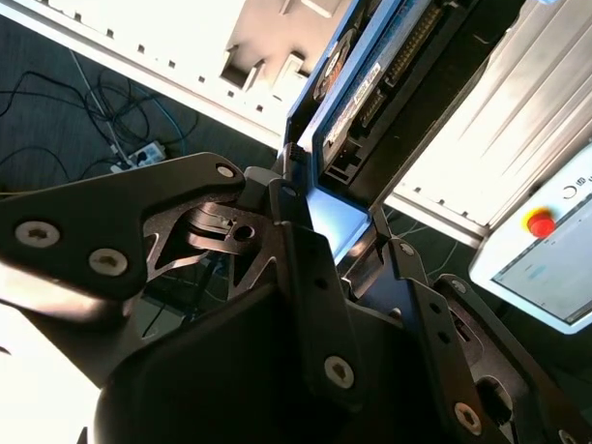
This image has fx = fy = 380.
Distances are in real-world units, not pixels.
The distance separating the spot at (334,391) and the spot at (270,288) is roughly 28 millimeters.
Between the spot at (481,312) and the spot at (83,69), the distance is 1503 millimeters.
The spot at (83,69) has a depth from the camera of 1282 millimeters.
